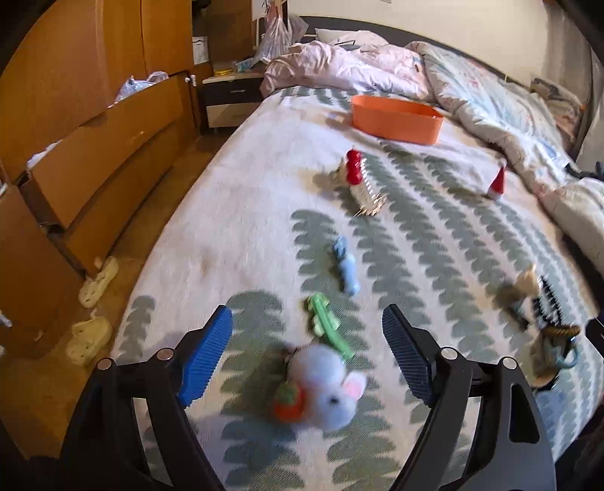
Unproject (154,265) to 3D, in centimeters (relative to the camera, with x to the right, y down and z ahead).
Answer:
(-16.3, 2.1, 21.8)

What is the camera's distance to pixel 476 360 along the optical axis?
0.141m

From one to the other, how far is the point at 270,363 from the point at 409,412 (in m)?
0.106

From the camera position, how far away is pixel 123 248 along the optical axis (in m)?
0.757

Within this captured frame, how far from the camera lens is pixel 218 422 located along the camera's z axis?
10.9cm

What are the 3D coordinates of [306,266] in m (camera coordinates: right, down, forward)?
(0.003, 0.017, 0.202)

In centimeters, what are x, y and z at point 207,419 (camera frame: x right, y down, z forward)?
(-6.2, 11.0, 10.9)

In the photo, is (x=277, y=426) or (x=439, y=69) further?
(x=439, y=69)

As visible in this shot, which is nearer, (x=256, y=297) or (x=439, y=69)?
(x=256, y=297)

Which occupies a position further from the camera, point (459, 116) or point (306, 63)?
point (306, 63)

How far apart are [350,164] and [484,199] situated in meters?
0.228

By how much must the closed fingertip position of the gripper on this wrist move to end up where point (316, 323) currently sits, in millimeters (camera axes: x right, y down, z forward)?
(10, 21, 32)

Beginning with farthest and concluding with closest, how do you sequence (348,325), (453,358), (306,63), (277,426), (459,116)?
(306,63) > (459,116) > (348,325) > (277,426) > (453,358)

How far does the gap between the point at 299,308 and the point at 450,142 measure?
0.530 m

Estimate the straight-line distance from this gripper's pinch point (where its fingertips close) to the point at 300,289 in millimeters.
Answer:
54

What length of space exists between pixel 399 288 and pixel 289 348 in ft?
0.358

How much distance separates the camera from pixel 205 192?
11.37 inches

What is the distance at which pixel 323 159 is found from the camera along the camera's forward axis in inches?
13.14

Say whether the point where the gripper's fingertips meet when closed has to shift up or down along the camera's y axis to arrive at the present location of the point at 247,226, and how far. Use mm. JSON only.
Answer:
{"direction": "up", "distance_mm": 55}

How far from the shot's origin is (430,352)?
7.0cm

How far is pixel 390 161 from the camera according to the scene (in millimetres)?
362

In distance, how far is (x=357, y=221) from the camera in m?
0.251

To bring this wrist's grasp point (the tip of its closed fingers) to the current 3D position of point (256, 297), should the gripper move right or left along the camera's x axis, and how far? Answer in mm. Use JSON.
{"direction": "left", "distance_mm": 37}

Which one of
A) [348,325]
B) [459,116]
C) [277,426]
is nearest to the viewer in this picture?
[277,426]

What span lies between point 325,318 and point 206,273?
11.2 cm

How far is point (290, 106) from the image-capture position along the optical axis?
535 millimetres
